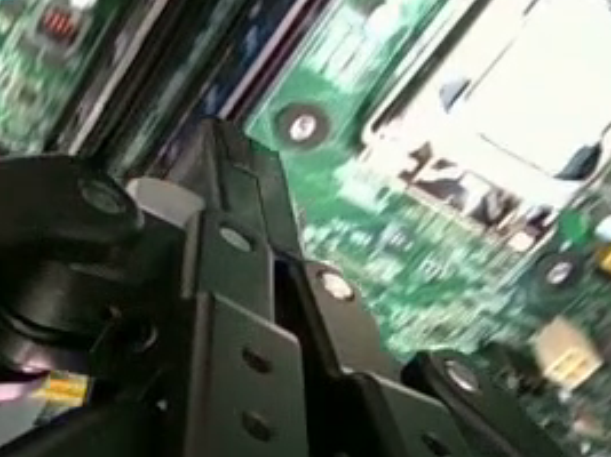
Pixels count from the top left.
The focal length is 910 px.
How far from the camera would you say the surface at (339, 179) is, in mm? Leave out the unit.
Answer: 216
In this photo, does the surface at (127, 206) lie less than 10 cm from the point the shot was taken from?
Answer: no
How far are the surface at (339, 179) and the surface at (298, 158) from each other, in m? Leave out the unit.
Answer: 0.011
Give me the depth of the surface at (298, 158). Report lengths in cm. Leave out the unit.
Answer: 21.2
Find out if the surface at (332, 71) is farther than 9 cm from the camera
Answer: yes
